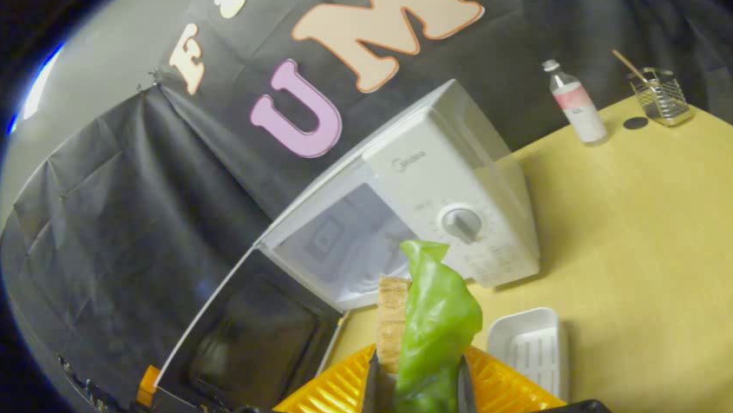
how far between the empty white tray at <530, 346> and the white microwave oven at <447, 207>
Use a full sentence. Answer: The real-world distance between the empty white tray at <530, 346> and the white microwave oven at <447, 207> is approximately 170 mm.
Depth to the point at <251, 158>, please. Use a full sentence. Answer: The distance between the lens and the point at <251, 158> is 913 mm.
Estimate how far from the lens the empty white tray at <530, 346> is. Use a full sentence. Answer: The z-distance from the camera to the empty white tray at <530, 346> is 188 mm.
